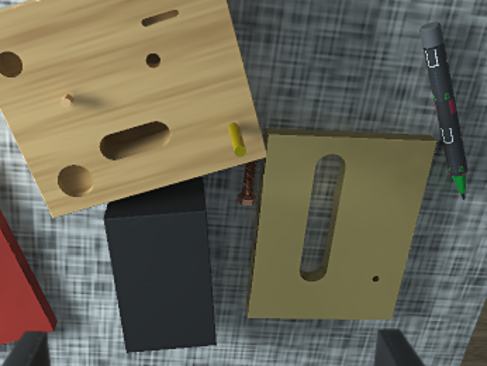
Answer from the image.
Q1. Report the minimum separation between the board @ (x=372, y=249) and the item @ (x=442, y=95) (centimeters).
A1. About 0.6 cm.

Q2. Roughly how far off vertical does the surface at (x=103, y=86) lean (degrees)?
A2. About 90°.

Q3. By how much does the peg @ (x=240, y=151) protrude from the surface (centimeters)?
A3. About 4.0 cm.

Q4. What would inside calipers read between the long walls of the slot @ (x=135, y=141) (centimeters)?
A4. About 1.8 cm.

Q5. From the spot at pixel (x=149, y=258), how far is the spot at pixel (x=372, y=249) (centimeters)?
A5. About 17.7 cm.

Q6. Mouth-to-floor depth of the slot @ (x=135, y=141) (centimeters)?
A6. About 3.0 cm.

